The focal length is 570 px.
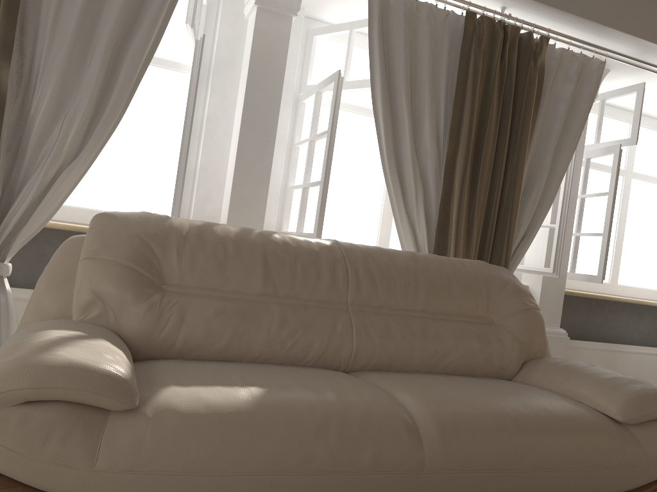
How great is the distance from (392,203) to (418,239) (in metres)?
0.24

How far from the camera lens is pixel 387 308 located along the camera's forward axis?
209 cm

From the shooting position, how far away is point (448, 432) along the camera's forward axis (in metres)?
1.51

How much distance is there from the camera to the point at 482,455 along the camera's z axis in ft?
4.98

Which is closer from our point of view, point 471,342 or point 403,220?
point 471,342

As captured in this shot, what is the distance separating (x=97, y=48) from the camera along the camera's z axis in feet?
7.93

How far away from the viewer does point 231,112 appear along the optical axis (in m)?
3.35

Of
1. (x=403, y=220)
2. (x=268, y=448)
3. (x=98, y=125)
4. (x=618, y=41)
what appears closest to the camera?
(x=268, y=448)

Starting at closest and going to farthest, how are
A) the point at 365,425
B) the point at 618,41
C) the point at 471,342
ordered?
the point at 365,425, the point at 471,342, the point at 618,41

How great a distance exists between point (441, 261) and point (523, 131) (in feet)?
3.89

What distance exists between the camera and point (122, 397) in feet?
4.03

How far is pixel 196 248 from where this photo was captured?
189 cm

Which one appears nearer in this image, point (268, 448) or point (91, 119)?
point (268, 448)

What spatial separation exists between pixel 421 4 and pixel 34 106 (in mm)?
1922

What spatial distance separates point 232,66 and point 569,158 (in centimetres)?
204

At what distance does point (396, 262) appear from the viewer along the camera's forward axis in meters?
2.21

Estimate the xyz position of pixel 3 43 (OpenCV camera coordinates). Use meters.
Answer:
(-1.28, -0.80, 2.24)

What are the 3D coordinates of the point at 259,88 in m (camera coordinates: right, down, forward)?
(-0.37, -0.84, 3.04)

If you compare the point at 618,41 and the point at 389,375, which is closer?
the point at 389,375

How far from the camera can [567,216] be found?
381 centimetres

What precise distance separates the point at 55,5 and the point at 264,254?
1414 millimetres

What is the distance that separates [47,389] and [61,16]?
1.82 m

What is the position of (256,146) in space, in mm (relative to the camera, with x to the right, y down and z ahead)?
(-383, -534, 3045)
